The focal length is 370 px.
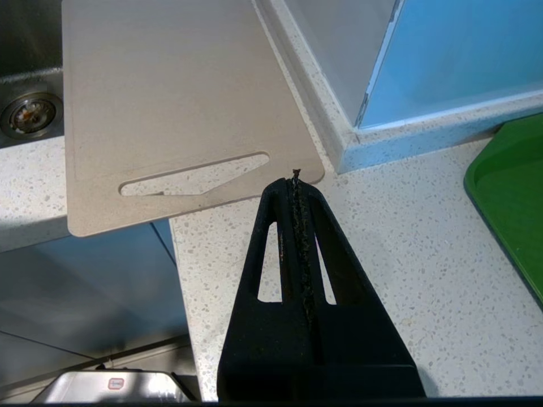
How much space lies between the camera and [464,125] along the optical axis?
345 millimetres

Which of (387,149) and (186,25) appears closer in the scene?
(387,149)

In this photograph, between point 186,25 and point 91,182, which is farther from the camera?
point 186,25

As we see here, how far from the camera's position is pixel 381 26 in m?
0.240

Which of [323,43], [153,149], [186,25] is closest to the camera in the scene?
[323,43]

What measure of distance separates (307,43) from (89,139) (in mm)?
243

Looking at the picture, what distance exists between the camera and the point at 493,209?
0.340 metres

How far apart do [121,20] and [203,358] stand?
419 mm

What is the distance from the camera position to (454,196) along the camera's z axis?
1.131 feet

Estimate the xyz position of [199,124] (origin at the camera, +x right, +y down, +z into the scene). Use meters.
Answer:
(-0.076, -0.083, 0.381)

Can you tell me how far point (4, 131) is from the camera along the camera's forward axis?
2.148ft

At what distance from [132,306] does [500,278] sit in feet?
1.628

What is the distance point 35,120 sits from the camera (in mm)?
671

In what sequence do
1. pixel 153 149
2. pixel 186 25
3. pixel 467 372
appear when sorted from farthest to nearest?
1. pixel 186 25
2. pixel 153 149
3. pixel 467 372

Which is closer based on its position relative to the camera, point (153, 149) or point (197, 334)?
point (197, 334)

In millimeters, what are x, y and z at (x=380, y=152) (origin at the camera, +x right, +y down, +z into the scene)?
(100, -47, 342)

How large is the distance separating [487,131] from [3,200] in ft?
1.575

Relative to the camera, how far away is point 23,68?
0.710m

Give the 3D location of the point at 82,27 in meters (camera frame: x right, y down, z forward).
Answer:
(-0.241, -0.224, 0.452)

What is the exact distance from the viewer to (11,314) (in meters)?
0.481

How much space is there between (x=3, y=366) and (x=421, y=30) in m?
0.851

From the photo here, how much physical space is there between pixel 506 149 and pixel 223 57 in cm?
31.0

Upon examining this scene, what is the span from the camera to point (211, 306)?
0.970 feet
